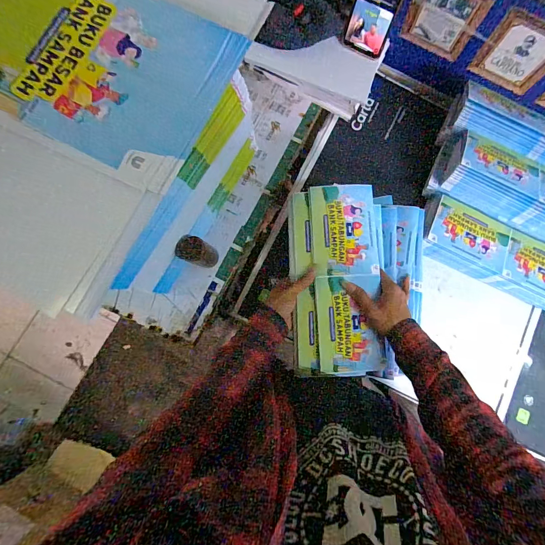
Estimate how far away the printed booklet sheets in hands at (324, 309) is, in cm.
55.8
